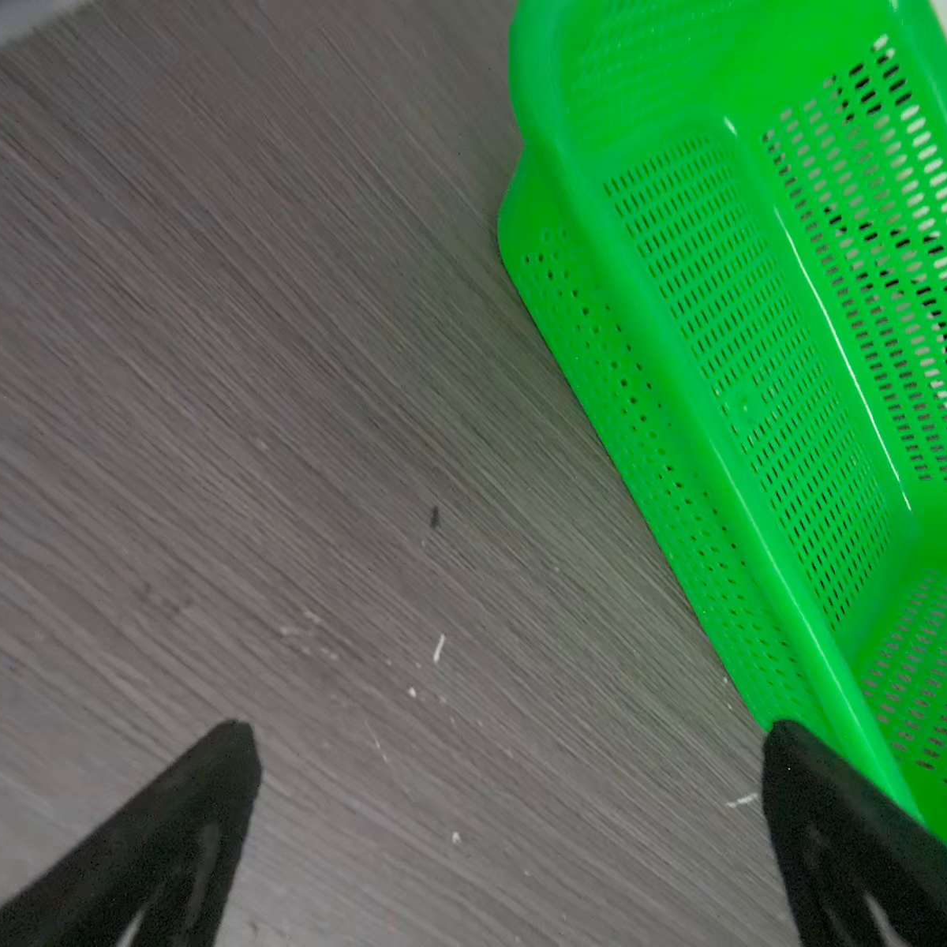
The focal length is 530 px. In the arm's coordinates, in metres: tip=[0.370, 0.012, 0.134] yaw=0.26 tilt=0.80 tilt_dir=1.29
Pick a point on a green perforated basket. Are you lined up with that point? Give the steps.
Green perforated basket: at (791, 369)
Going straight down, the gripper lands at: (346, 659)
Offset right in the picture ≈ 0.264 m
Offset up in the picture ≈ 0.146 m
Picture right, in the arm's axes = (cos(yaw), sin(yaw)) = (cos(0.26), sin(0.26)) = (0.966, 0.257)
Picture up, in the arm's axes = (-sin(yaw), cos(yaw)) = (-0.257, 0.966)
Move = offset right × picture right + offset up × picture up = 0.264 × (0.966, 0.257) + 0.146 × (-0.257, 0.966) = (0.218, 0.209) m
Target = tip + move = (0.370, 0.012) + (0.218, 0.209) = (0.588, 0.221) m
Length of the move = √(0.218² + 0.209²) = 0.302 m
Lined up (within 0.02 m)? 0.302 ≥ 0.02, so no
